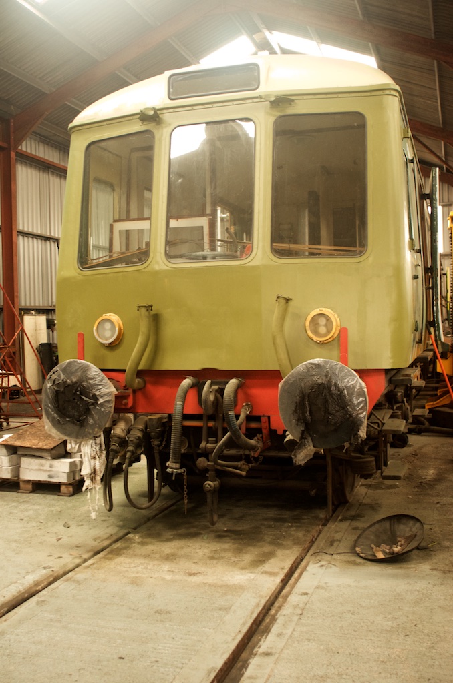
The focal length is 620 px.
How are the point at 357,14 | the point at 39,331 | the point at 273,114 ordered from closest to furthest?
the point at 273,114
the point at 357,14
the point at 39,331

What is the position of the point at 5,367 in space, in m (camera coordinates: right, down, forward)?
(-3.93, 0.47, 11.02)

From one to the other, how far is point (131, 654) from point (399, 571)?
171cm

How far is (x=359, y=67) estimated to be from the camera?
13.5ft

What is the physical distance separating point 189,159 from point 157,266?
769 mm

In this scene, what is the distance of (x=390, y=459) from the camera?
21.3 feet

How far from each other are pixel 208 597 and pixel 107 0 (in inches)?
390

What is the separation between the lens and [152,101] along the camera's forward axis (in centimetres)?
439

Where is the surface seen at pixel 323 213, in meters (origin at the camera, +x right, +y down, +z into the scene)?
(0.63, -0.84, 4.03)

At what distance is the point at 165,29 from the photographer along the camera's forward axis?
11.1 metres

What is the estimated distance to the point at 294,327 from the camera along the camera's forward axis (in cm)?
399

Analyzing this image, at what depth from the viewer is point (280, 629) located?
3047 mm

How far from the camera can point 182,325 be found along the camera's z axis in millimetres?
4230

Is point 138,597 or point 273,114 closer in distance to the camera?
point 138,597

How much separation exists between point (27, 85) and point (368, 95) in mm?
10401

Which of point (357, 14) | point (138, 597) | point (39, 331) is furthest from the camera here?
point (39, 331)

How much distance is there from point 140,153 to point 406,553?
3.24m

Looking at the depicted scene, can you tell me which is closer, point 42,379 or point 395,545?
point 395,545

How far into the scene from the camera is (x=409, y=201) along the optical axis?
14.9ft

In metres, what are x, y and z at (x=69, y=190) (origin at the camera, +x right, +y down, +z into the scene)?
(-1.18, -1.13, 4.64)

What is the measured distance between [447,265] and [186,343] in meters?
18.1

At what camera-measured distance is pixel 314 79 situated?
407 cm
